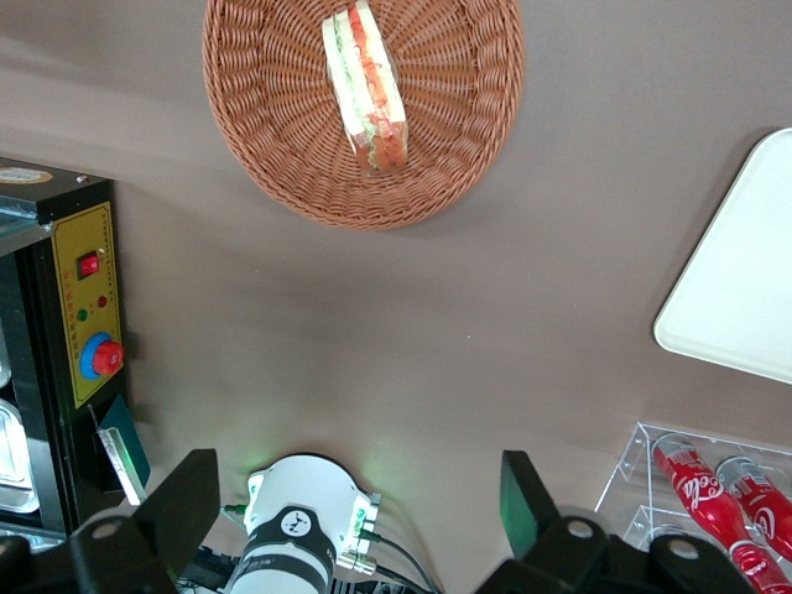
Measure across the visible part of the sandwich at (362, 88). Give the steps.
True span ≈ 4.9 cm
Edge pixels: (337, 96), (395, 80)
Span in pixels = sqrt((395 - 337)^2 + (96 - 80)^2) = 60 px
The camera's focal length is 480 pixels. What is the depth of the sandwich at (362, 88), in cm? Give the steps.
Depth = focal length * true span / span in pixels = 480 * 4.9 / 60 = 39.2 cm
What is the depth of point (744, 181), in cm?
49.8
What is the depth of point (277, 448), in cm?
70.9
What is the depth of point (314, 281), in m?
0.587
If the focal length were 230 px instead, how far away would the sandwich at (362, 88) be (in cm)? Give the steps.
Depth = focal length * true span / span in pixels = 230 * 4.9 / 60 = 18.8 cm
